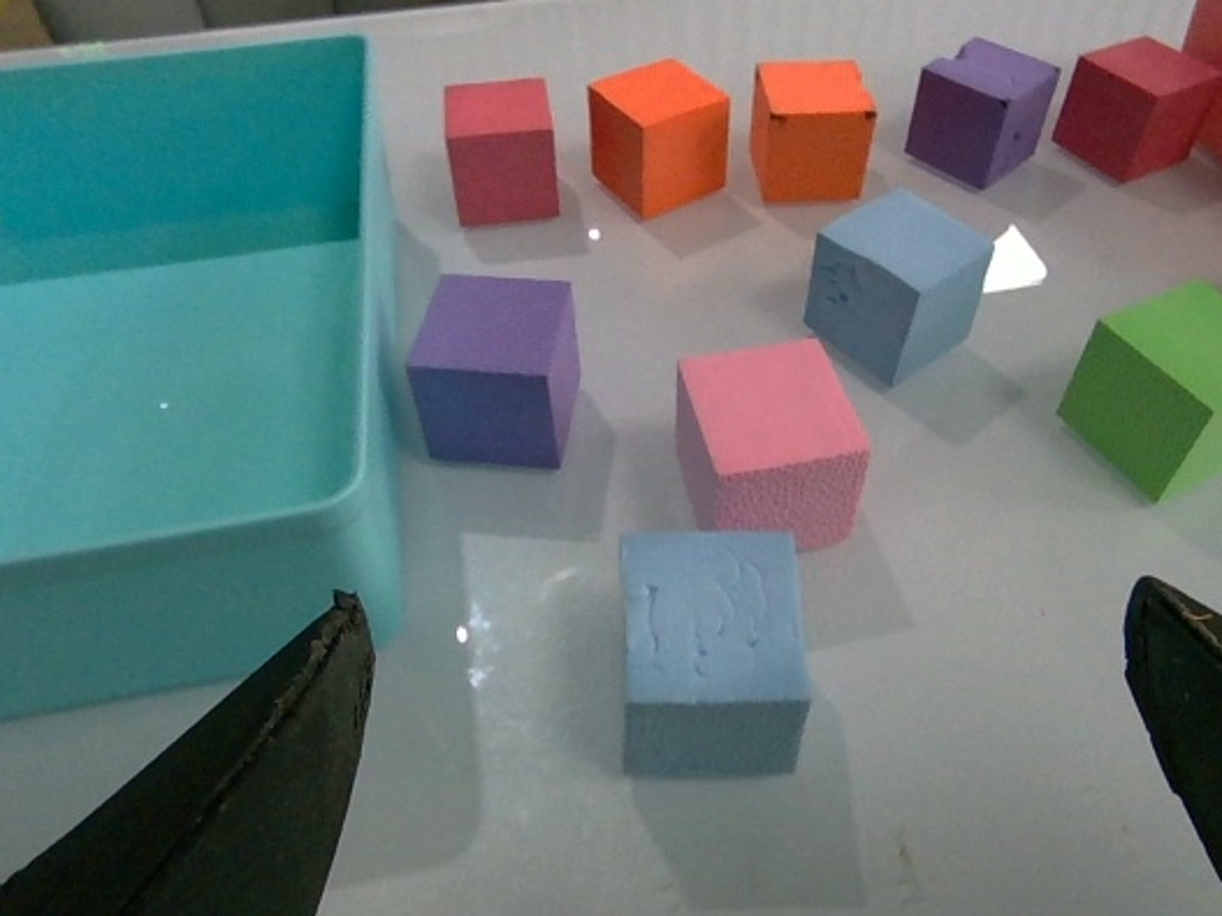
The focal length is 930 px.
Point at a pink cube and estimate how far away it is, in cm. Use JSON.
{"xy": [497, 124], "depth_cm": 50.3}
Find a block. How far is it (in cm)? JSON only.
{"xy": [715, 634], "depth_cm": 28.9}
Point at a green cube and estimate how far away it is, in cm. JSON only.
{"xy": [1183, 381], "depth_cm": 36.1}
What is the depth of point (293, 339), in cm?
47.4
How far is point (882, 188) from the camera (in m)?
0.567
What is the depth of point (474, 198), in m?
0.524
